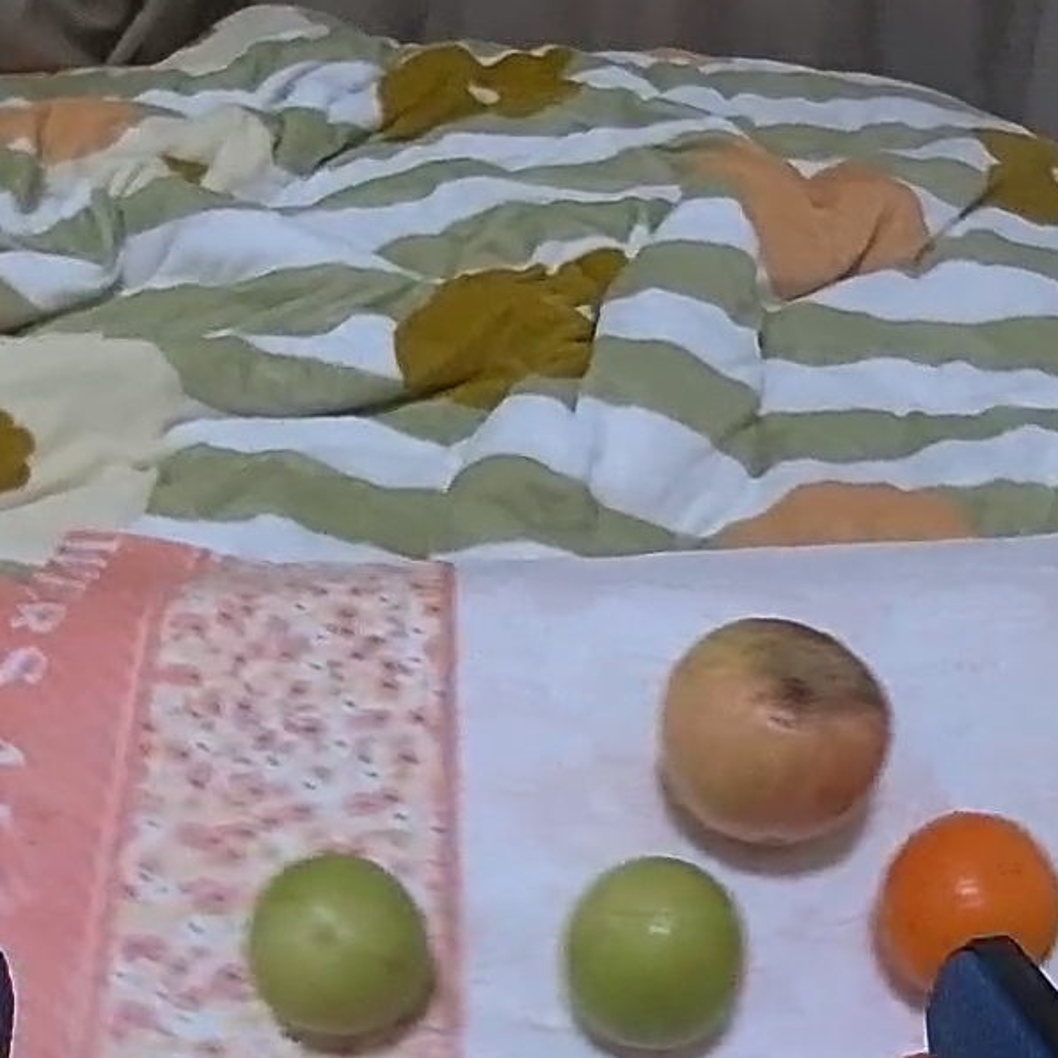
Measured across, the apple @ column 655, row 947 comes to 0.048 m.
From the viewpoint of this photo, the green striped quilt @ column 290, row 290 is 0.832 m away.
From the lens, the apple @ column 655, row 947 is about 0.277 m away.
